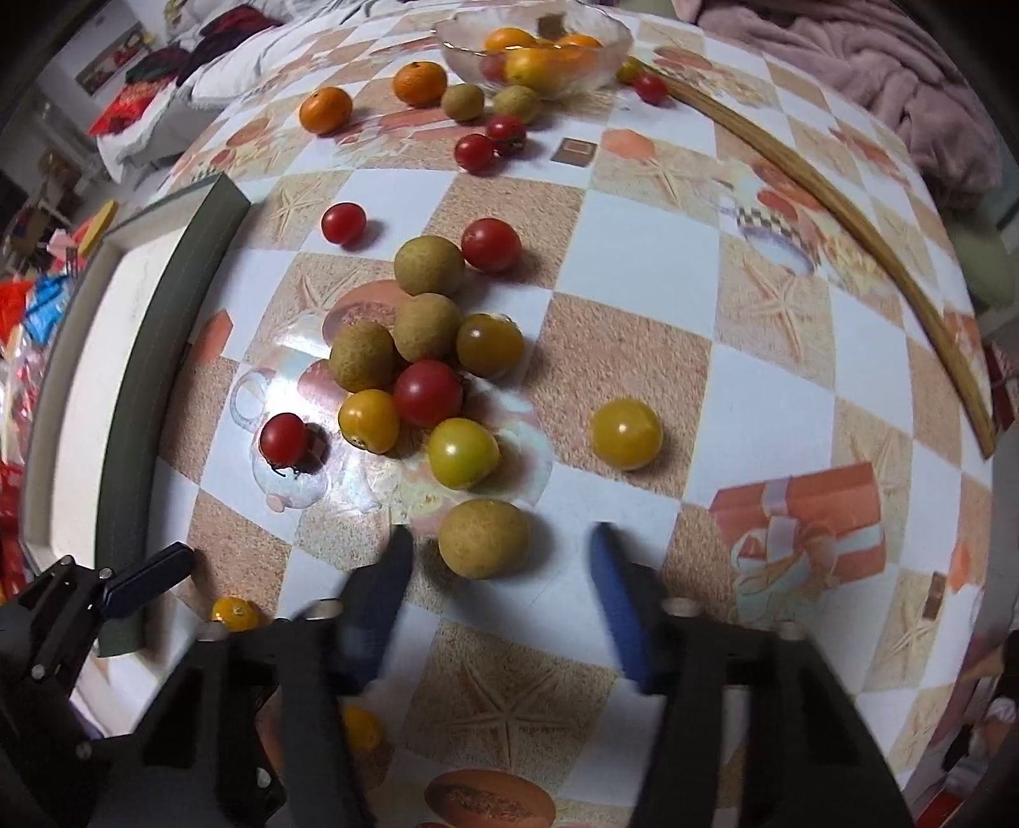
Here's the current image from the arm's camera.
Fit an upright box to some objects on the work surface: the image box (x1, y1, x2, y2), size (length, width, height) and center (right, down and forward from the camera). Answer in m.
1. yellow cherry tomato: [590, 398, 664, 471]; [0.022, 0.020, 0.019]; [0.036, 0.008, 0.121] m
2. yellow cherry tomato: [338, 389, 400, 454]; [0.020, 0.019, 0.019]; [-0.046, 0.004, 0.130] m
3. brown round fruit: [392, 293, 462, 362]; [0.022, 0.021, 0.022]; [-0.027, -0.028, 0.135] m
4. brown round fruit: [329, 319, 396, 393]; [0.025, 0.023, 0.020]; [-0.051, -0.019, 0.136] m
5. brown round fruit: [394, 235, 466, 296]; [0.025, 0.020, 0.025]; [-0.029, -0.053, 0.140] m
6. red cherry tomato: [259, 413, 308, 468]; [0.019, 0.019, 0.016]; [-0.084, 0.011, 0.132] m
7. red cherry tomato: [460, 218, 522, 273]; [0.021, 0.016, 0.021]; [-0.006, -0.062, 0.142] m

